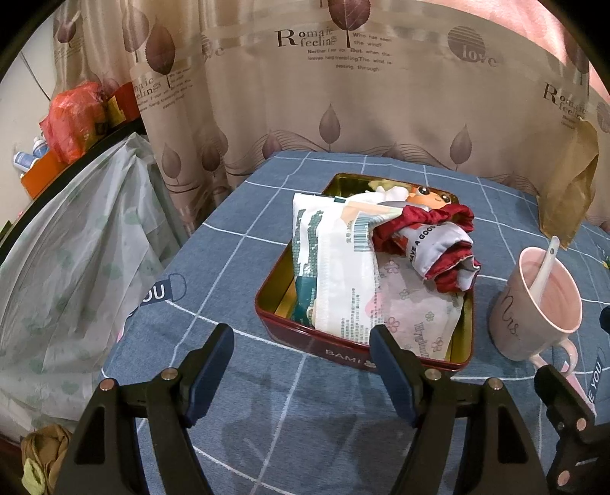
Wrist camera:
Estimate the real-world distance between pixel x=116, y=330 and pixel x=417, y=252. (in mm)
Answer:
Roughly 750 mm
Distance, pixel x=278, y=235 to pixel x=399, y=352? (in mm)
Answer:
Roughly 244 mm
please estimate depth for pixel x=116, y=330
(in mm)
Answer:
Roughly 512 mm
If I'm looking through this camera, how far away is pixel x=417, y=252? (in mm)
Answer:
Roughly 154 mm
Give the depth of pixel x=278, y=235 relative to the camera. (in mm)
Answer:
Roughly 307 mm
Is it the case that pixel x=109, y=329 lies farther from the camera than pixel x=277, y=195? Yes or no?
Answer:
Yes
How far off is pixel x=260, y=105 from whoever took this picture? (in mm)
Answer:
Roughly 429 mm
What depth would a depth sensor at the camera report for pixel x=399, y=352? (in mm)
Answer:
Roughly 85 mm
